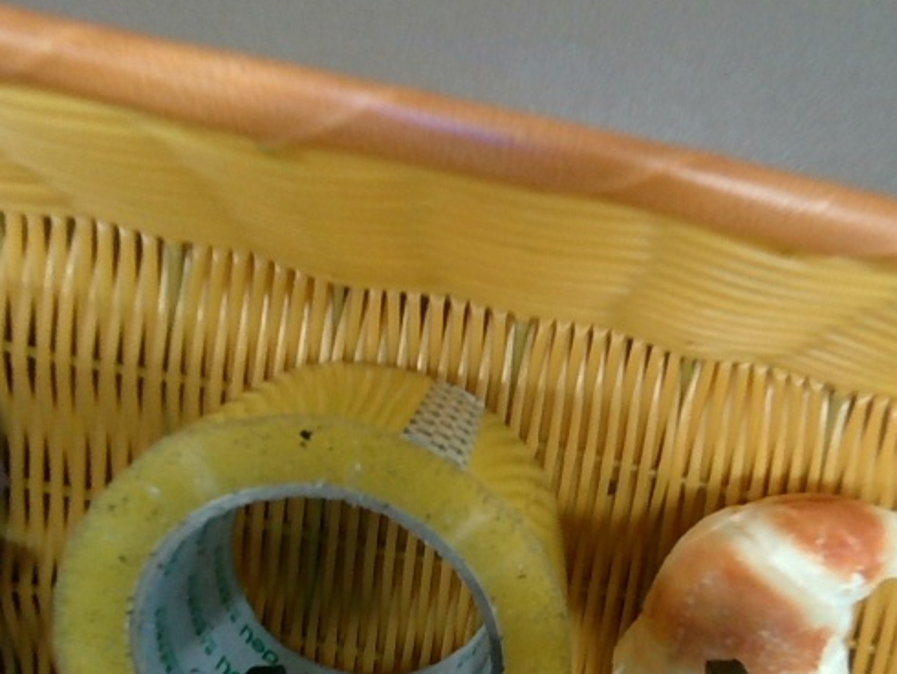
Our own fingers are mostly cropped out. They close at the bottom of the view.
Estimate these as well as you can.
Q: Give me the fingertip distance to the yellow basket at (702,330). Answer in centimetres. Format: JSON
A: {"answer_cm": 9.1}
